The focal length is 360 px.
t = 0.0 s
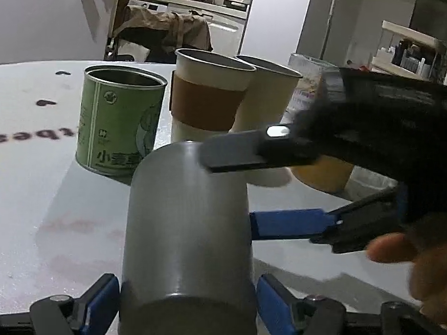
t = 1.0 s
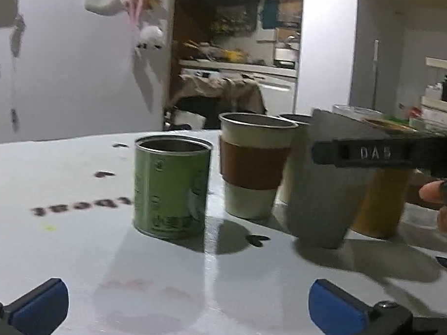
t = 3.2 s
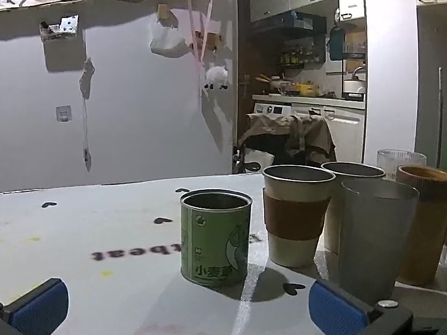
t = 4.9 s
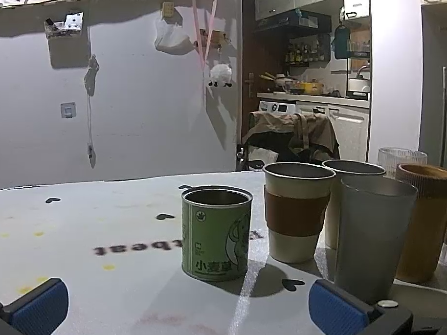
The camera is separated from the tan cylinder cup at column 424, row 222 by 309 mm.
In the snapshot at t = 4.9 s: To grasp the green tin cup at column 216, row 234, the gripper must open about 67 mm.
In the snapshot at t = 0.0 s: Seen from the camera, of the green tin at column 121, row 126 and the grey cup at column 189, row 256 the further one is the green tin.
